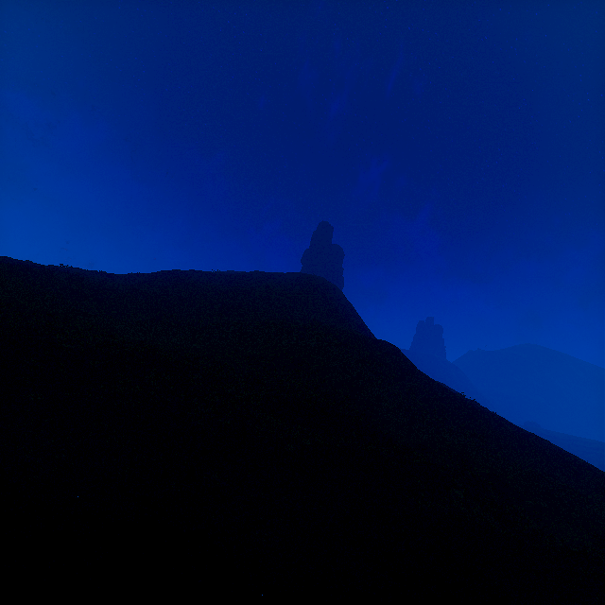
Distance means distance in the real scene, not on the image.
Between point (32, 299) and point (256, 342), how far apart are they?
14.0 meters

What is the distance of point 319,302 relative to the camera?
1620 inches

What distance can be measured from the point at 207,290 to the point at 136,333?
1465 centimetres

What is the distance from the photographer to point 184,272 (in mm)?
40625

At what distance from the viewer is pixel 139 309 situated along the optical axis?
26266mm

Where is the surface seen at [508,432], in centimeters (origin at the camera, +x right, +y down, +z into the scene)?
(1750, 1106, 2575)

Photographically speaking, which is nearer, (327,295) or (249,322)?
(249,322)

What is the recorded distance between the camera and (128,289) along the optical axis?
96.2 ft

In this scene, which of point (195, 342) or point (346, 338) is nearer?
point (195, 342)

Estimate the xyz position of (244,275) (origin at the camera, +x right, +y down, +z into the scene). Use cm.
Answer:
(-882, -409, 4591)

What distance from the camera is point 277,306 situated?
36406 mm

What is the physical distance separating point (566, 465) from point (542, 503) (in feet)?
29.7

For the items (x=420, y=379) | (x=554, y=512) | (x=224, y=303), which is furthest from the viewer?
(x=224, y=303)

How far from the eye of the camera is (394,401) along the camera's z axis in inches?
969

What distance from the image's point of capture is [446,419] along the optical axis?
24.1 m

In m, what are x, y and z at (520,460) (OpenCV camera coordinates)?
(14.89, 10.82, 20.67)

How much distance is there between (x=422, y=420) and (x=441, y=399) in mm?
4013

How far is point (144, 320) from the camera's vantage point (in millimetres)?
24578

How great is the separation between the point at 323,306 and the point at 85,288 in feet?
85.7

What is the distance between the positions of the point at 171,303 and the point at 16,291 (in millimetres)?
11378

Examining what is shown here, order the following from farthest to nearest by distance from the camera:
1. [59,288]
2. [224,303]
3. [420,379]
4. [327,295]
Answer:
1. [327,295]
2. [224,303]
3. [420,379]
4. [59,288]

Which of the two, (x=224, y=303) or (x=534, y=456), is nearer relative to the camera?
(x=534, y=456)

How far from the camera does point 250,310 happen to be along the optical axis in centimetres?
3091
